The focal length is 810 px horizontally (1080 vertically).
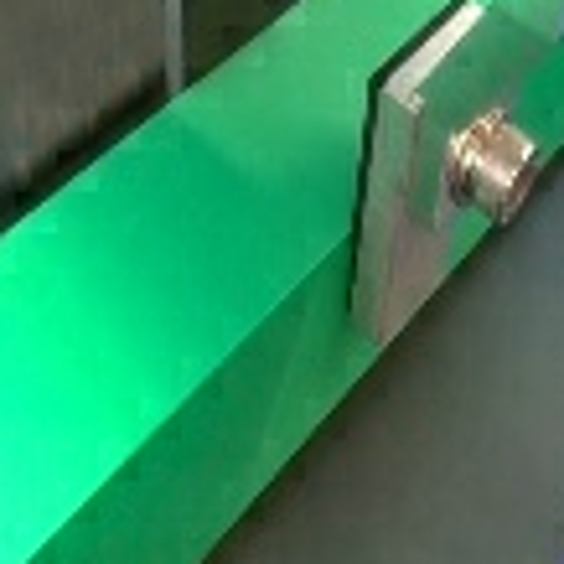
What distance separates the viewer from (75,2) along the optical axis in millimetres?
206

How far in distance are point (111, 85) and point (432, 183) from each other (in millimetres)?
111

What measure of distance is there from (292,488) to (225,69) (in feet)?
0.21

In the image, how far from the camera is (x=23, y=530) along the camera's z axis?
0.351 feet

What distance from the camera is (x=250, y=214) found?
0.14 meters

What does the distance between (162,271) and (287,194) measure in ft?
0.08

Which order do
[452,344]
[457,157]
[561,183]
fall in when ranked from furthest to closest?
[561,183] > [452,344] > [457,157]

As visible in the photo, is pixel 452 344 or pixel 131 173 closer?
pixel 131 173

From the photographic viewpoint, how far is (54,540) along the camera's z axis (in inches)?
4.26

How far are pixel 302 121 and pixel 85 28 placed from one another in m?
0.08

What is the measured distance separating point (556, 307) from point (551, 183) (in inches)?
1.33

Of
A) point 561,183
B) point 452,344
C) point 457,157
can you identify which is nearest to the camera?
point 457,157

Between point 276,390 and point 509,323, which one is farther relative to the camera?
point 509,323

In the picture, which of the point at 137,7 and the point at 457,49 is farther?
the point at 137,7

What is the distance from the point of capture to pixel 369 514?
0.16 m

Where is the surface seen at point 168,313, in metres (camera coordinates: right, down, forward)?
(-0.018, 0.004, 0.129)

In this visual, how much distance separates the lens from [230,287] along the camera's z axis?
0.434ft

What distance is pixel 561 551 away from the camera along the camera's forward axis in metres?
0.16

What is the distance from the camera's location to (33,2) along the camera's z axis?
19.9 cm

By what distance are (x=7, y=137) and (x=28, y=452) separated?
0.10m

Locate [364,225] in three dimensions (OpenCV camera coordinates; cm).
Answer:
(1.4, -0.7, 13.5)

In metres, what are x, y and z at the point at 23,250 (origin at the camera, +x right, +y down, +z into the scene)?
(-0.043, -0.004, 0.133)

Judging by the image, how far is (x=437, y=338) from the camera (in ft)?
0.61
